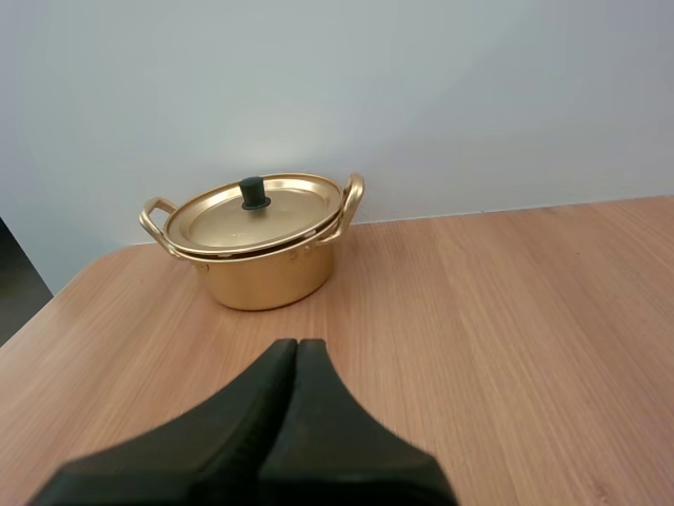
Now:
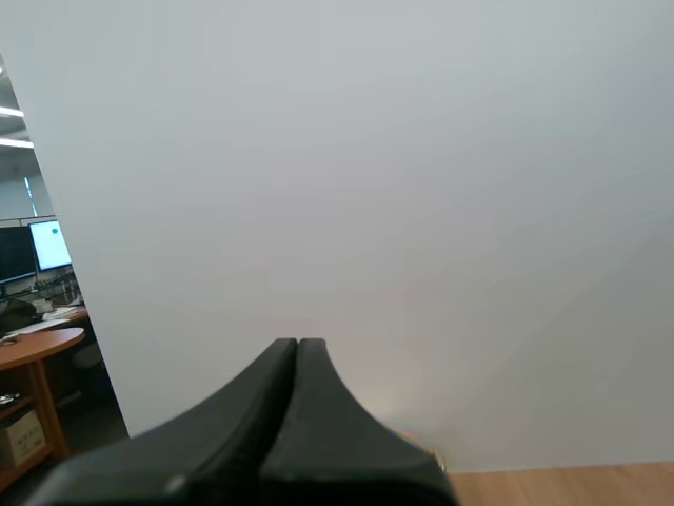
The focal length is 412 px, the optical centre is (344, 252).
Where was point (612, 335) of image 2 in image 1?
[572, 48]
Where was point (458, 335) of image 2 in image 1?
[388, 44]
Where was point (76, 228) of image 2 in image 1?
out of view
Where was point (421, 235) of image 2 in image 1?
out of view
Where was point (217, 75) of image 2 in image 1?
out of view
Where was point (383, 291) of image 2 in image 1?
out of view
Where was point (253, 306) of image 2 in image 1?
out of view
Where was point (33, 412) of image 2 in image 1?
out of view
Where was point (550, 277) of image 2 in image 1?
out of view
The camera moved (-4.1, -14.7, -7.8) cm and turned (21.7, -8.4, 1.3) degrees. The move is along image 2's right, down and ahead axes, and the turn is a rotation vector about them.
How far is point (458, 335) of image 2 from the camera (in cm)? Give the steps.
Match in image 1: (388, 44)
Lens distortion: small
With the camera's turn undone = (388, 44) rotated by (-21.7, 8.4, -1.3) degrees = (440, 211)
Shift in y = 211 - 335 = -124 px
Pixels from centre = 211 - 252 = -41 px
Depth = (focal length · move down - pixels from centre · move ahead) / shift = (412 · (-14.7) - (-41) · (-7.8)) / (-124) = (-6056.4 - 319.8) / (-124) = -6376.2 / (-124) = 51.4 cm
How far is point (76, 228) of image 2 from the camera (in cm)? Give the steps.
Match in image 1: out of view, so can't triangulate
Depth by eye ≈ 55.2 cm
